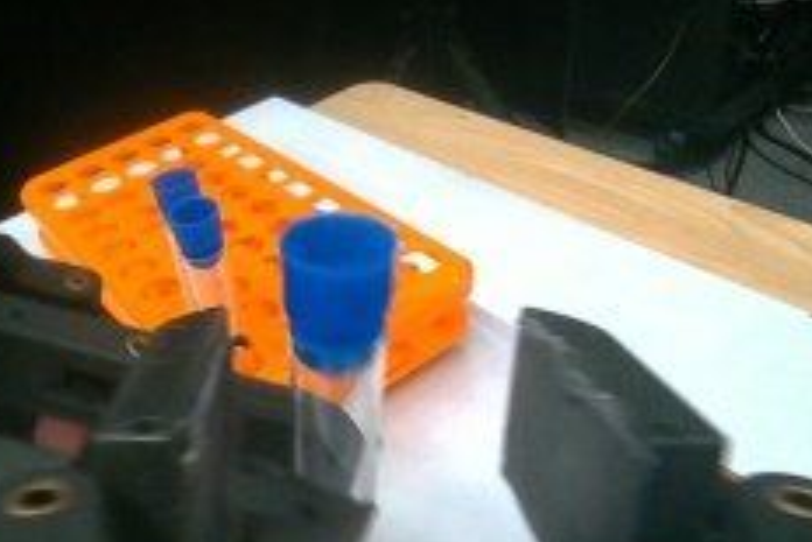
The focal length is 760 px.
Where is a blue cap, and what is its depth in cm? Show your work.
Location: (337, 243)
Edge pixels: (339, 215), (339, 368)
Size in pixels = 368 − 215 = 153 px
Actual size ≈ 2.1 cm
Distance = focal length × actual size ÷ size in pixels = 760 × 2.1 ÷ 153 = 10.4 cm
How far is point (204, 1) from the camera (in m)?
1.248
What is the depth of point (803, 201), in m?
1.455
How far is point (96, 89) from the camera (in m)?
1.160
